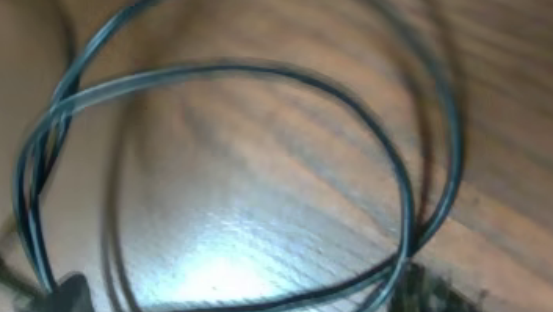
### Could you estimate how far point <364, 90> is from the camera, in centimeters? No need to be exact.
21 centimeters

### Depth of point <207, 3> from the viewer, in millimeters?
222 millimeters

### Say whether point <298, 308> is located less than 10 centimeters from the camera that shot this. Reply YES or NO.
NO

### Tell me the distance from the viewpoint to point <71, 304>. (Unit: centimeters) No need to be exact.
9 centimeters

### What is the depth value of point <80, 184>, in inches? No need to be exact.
9 inches

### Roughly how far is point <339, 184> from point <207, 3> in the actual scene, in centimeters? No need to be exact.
10 centimeters

